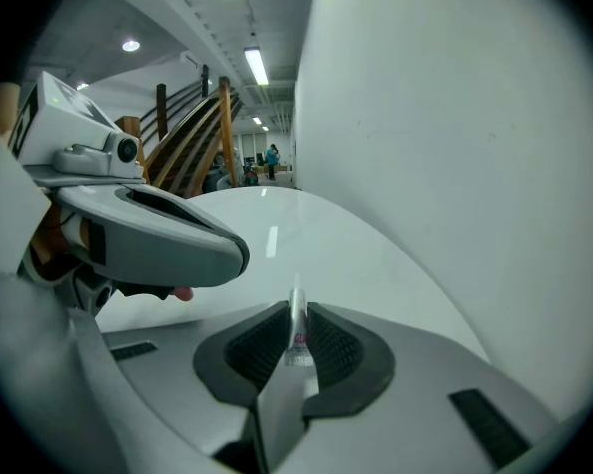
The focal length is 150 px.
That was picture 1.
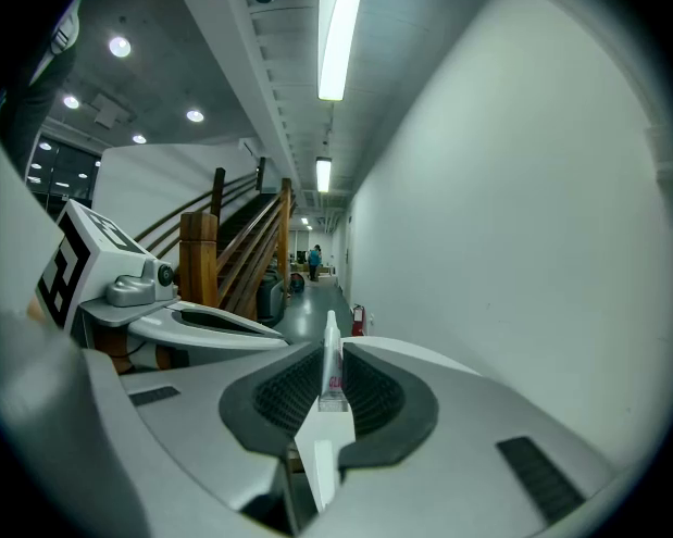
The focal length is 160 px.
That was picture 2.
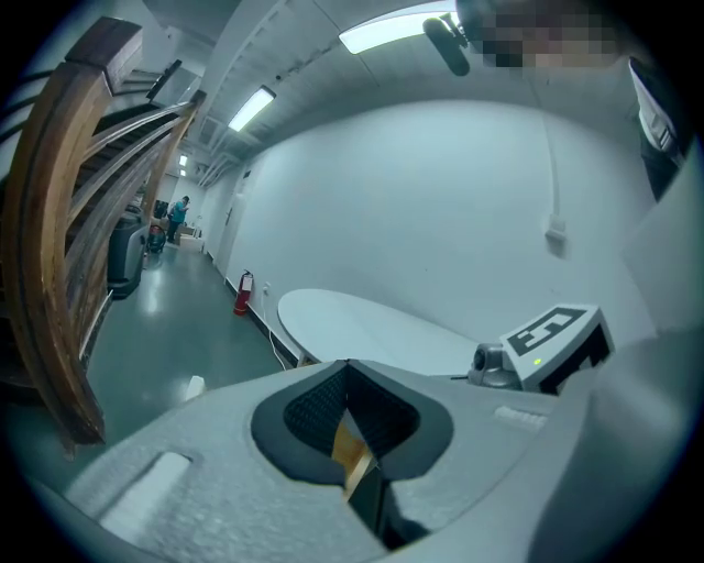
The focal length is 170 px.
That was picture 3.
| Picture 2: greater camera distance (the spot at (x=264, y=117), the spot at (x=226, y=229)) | The spot at (x=226, y=229) |
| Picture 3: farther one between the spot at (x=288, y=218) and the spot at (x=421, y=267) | The spot at (x=288, y=218) |
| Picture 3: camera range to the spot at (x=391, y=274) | 84.1 cm |
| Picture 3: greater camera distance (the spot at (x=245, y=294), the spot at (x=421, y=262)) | The spot at (x=245, y=294) |
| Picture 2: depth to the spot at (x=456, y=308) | 59.7 cm |
